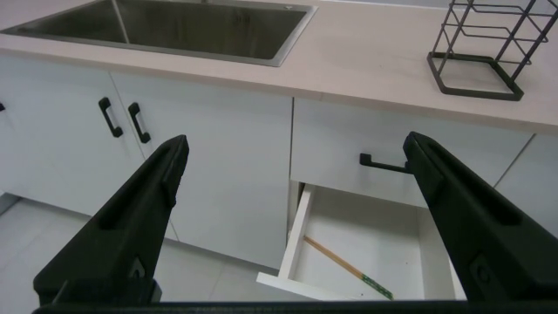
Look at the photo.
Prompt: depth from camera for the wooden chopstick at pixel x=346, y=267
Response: ~0.678 meters.

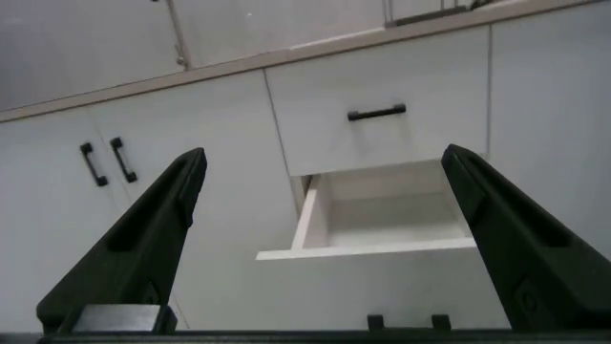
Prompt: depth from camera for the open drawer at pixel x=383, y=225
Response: ~0.730 meters.

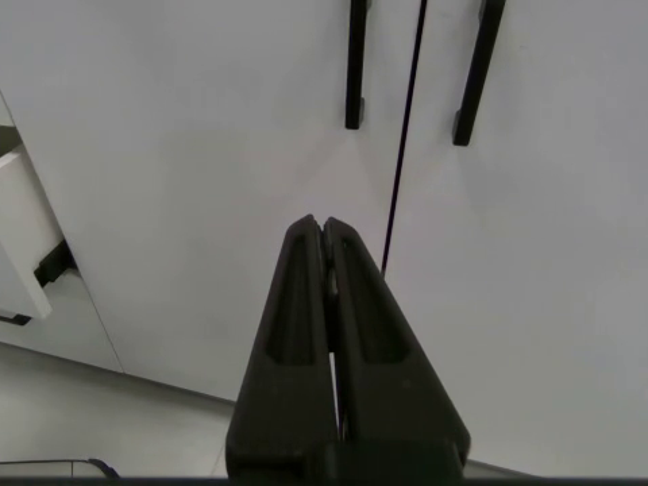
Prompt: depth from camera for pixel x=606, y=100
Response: ~0.325 meters.

